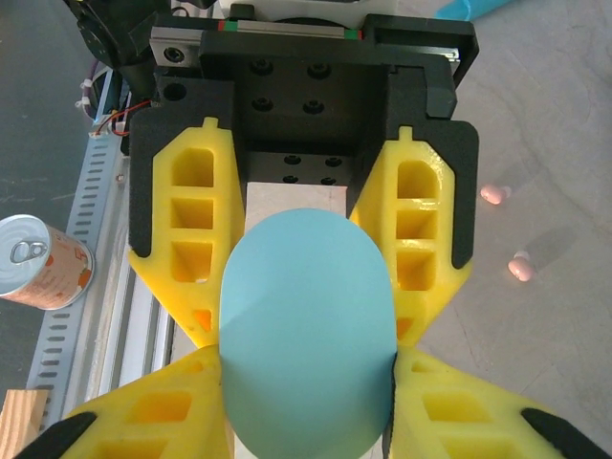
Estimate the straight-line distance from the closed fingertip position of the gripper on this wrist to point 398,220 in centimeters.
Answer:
4.5

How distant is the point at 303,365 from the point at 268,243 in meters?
0.03

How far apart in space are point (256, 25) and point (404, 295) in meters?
0.09

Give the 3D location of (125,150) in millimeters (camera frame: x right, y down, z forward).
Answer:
(-200, -91, 426)

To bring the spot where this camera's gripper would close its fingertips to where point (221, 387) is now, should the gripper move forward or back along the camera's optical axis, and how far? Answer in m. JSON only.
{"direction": "back", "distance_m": 0.021}

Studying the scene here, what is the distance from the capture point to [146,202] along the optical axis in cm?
9.2

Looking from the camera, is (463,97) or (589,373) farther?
(463,97)

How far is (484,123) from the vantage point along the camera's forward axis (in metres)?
0.40

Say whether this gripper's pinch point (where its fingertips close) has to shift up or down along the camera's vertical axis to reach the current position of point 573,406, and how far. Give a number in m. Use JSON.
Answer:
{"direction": "down", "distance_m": 0.103}

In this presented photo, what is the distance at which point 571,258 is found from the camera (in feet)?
1.10

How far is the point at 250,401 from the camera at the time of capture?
67 mm

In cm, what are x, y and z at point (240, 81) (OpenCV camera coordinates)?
(-1.7, -4.2, 10.6)

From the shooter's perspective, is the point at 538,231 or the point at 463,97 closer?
the point at 538,231

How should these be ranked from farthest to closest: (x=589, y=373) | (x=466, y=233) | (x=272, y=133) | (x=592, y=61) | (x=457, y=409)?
(x=592, y=61), (x=589, y=373), (x=272, y=133), (x=466, y=233), (x=457, y=409)

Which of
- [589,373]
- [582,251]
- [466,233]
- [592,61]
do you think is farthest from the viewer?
[592,61]

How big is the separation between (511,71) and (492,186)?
16.1 cm

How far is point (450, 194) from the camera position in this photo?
0.10m

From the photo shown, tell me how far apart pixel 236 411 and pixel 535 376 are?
0.32m

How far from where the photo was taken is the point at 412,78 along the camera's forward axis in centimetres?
9.9

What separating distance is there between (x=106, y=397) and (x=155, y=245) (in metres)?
0.04

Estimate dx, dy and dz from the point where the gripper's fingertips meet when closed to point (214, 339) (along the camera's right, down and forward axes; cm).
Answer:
(-2.3, -0.7, 0.2)

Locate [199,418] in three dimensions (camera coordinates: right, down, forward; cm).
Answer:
(-1.7, 3.2, 6.3)

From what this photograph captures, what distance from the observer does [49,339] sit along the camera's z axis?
0.36 meters

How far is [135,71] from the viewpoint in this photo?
39.2 cm

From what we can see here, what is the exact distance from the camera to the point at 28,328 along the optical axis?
37.0 cm
